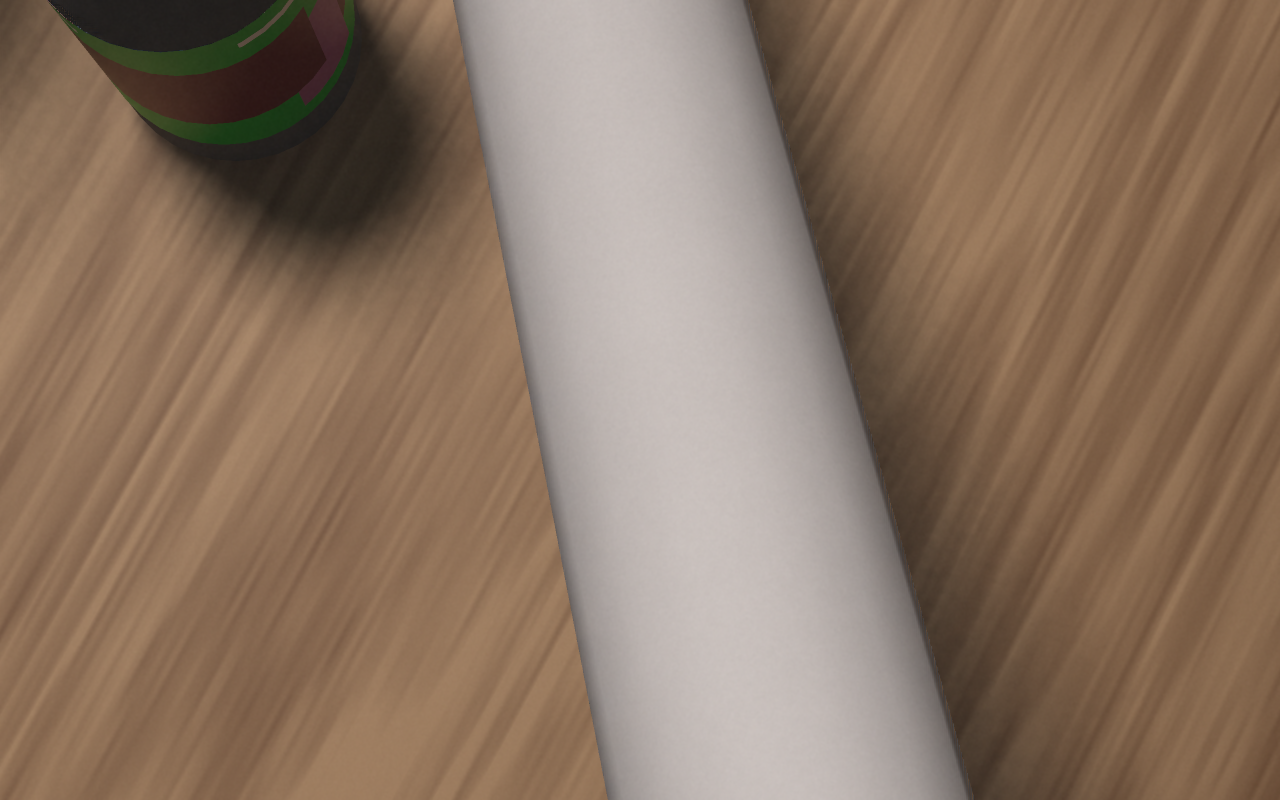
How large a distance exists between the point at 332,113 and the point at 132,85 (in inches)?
2.33

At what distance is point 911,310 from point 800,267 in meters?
0.188

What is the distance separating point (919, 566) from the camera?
0.487 meters

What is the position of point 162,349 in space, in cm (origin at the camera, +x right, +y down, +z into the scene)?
(-9.9, -1.0, 49.0)

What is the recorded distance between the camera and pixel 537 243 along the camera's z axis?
1.028 ft

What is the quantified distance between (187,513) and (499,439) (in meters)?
0.065

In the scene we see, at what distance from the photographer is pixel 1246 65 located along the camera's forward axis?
501 millimetres

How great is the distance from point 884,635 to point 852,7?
0.251m

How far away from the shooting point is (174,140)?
1.605 ft

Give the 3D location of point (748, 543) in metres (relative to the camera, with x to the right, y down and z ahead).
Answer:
(0.013, 0.017, 0.278)

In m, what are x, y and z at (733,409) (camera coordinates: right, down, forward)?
(0.011, 0.001, 0.288)

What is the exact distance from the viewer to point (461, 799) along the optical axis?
1.573 ft

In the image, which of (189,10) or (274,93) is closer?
(189,10)

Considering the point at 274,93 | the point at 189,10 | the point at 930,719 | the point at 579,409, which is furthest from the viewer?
the point at 274,93

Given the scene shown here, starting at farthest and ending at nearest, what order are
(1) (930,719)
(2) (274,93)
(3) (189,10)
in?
(2) (274,93) > (3) (189,10) > (1) (930,719)

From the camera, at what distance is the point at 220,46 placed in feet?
1.365

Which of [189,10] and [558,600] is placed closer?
[189,10]

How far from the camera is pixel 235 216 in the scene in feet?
1.621

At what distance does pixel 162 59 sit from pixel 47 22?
9.3 cm

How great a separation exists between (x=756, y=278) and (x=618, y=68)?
1.49 inches

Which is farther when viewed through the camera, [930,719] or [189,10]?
[189,10]

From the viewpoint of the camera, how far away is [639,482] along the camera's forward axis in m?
0.287

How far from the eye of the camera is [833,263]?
0.495 metres
